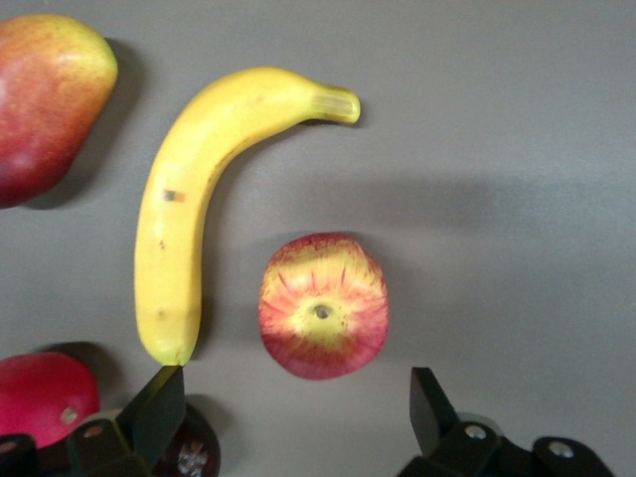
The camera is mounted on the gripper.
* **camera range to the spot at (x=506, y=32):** 0.220 metres
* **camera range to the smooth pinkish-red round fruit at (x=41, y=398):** 0.204 metres
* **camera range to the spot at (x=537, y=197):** 0.232 metres
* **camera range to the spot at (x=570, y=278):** 0.238 metres
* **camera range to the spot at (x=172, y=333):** 0.215 metres
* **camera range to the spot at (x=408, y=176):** 0.233 metres
